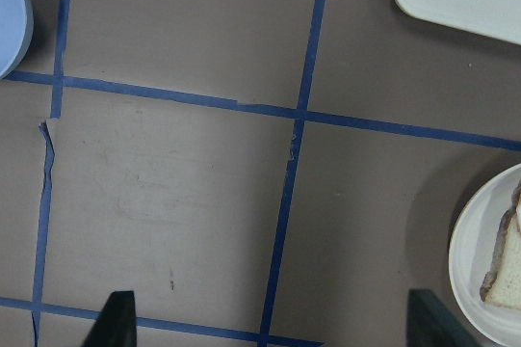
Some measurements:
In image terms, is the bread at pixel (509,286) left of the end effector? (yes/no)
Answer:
No
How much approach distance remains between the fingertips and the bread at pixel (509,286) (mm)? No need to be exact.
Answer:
That'd be 270 millimetres.
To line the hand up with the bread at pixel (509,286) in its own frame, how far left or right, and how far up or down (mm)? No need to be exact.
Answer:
Shift 259 millimetres right and 117 millimetres down.
